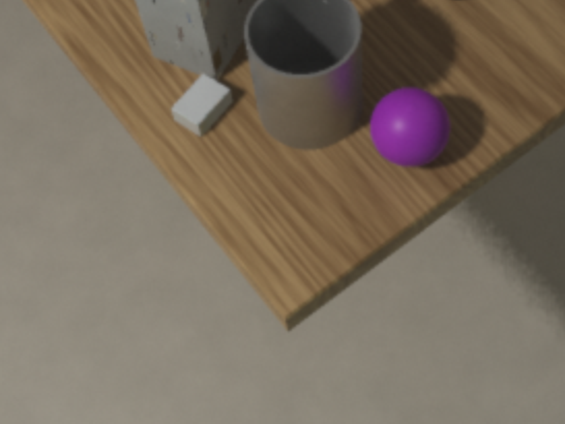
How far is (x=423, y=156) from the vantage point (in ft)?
2.747

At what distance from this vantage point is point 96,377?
1458 millimetres

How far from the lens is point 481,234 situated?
1.502 m

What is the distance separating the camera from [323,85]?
80.7 cm

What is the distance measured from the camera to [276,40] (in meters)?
0.881

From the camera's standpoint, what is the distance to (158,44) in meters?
0.915

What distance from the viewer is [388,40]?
930mm

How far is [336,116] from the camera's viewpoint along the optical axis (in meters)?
0.854

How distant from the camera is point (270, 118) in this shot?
2.853ft
